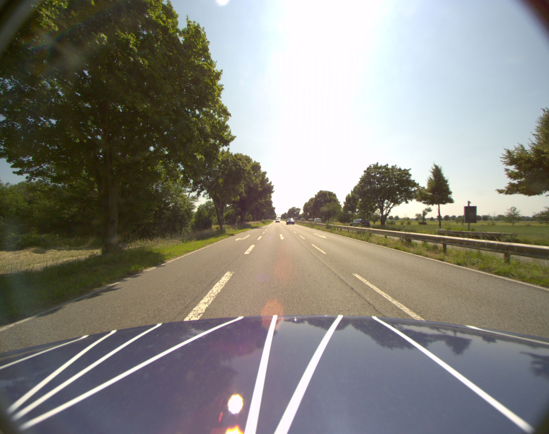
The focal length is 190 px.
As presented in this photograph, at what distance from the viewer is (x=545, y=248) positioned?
11.0 metres

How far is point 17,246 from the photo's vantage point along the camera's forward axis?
57.5 ft

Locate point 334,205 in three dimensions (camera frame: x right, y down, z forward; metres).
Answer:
(21.28, -4.82, 69.32)

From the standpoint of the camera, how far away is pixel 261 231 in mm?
24856

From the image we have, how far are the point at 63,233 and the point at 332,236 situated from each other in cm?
3132

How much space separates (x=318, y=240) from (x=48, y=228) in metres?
29.4

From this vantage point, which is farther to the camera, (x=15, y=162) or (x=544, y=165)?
(x=544, y=165)

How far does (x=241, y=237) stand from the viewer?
57.2 ft

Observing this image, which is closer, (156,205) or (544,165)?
(156,205)

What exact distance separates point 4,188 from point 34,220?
16.9 ft

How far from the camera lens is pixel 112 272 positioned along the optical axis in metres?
6.29

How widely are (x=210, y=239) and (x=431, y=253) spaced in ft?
49.1

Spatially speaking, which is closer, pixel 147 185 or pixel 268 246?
pixel 147 185

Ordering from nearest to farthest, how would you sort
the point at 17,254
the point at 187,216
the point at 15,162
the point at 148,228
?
the point at 15,162 → the point at 17,254 → the point at 148,228 → the point at 187,216

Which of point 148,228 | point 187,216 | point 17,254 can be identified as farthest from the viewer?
point 187,216

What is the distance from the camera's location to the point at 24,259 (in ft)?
40.3

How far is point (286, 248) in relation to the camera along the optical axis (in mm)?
10605

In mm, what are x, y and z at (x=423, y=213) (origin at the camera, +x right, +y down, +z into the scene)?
(54781, -2126, 71559)

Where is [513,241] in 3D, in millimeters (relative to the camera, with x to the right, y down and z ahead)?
(16164, 1543, 13102)

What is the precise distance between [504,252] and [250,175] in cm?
2062

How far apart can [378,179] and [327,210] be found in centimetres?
3182

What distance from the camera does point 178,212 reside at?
23263 mm

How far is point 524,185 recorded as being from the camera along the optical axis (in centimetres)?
1513
